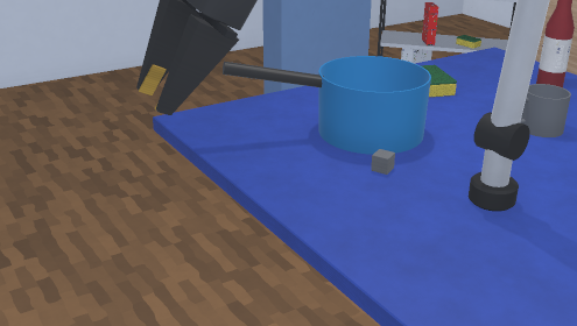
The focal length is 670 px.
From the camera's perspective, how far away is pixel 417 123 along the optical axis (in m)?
1.161

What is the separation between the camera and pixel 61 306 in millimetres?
2133

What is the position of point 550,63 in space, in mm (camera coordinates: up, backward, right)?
(220, -1436, 578)

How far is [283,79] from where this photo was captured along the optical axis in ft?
3.787

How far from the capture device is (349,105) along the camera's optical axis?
3.696ft

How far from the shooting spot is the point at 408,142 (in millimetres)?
1163

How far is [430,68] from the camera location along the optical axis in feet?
4.847

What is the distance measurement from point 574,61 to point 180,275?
139.5 centimetres

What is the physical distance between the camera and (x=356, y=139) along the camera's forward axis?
1148 mm

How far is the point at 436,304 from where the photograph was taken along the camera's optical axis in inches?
30.96

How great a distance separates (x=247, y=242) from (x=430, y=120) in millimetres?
1279

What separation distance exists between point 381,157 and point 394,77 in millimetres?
260

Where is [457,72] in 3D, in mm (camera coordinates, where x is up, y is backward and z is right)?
(213, -1555, 398)

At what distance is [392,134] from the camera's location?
113.9 cm

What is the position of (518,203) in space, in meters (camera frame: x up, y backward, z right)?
(-0.062, -1.002, 0.351)
